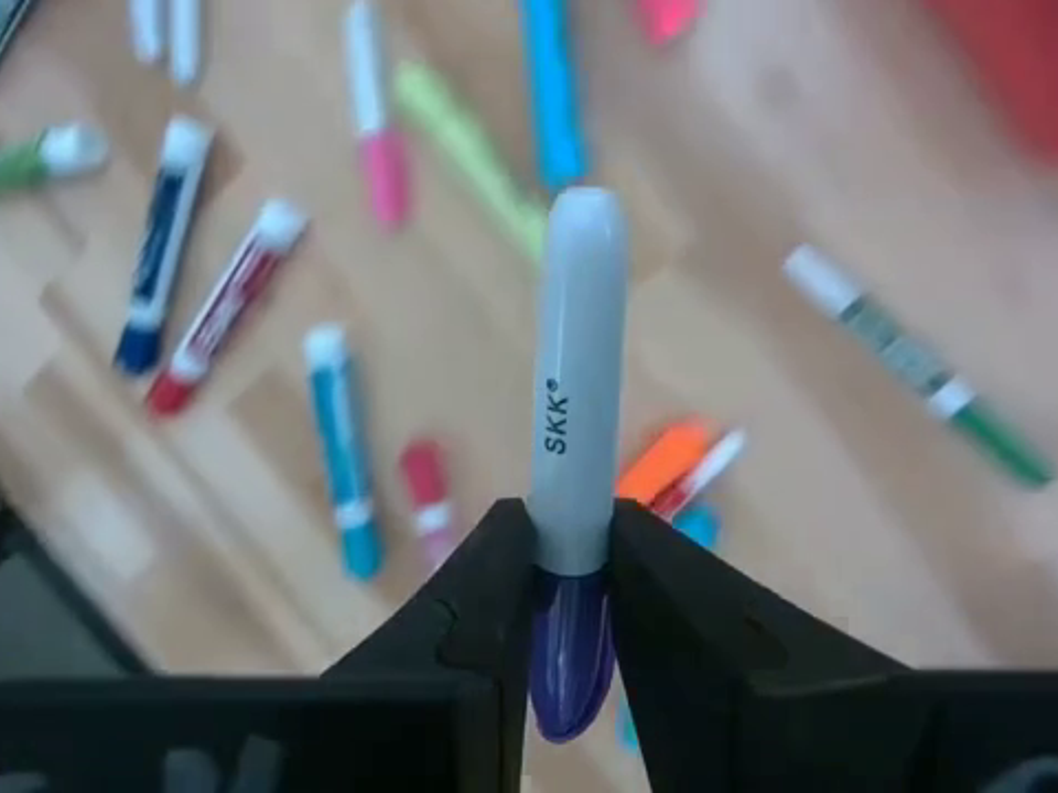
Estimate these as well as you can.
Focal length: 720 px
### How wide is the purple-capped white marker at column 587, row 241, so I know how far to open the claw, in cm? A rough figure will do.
about 1 centimeter

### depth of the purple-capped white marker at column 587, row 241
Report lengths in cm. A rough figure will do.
about 8 centimeters

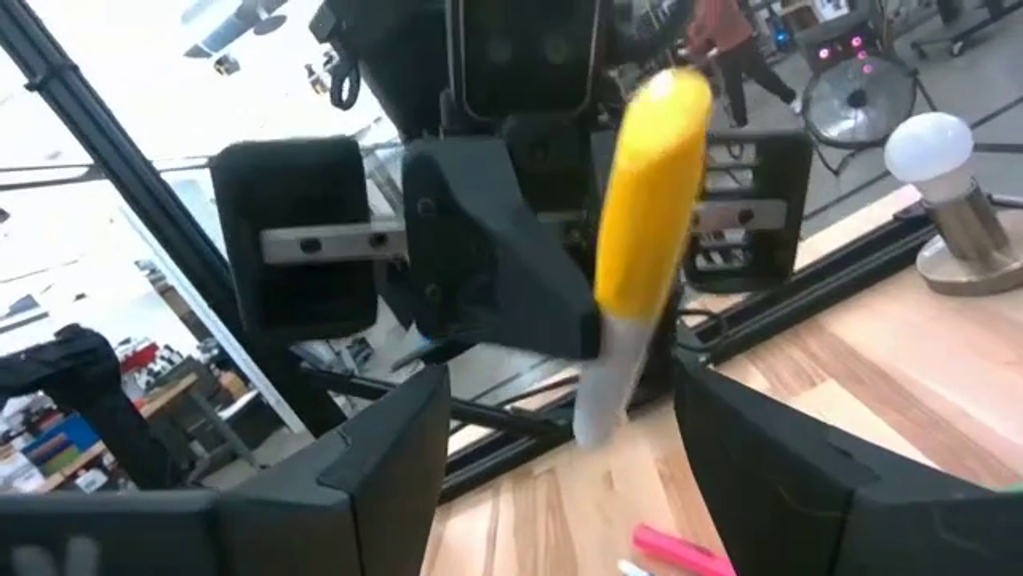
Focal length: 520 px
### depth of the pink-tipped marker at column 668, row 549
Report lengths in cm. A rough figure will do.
about 38 centimeters

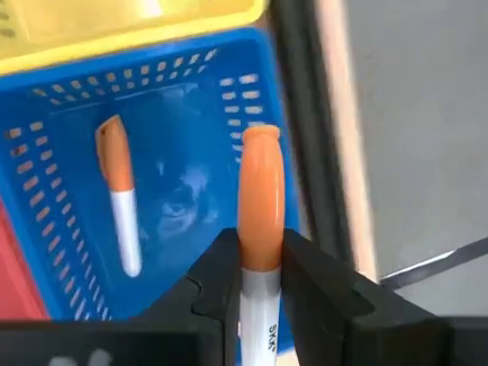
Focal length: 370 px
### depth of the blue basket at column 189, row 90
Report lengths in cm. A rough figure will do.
about 19 centimeters

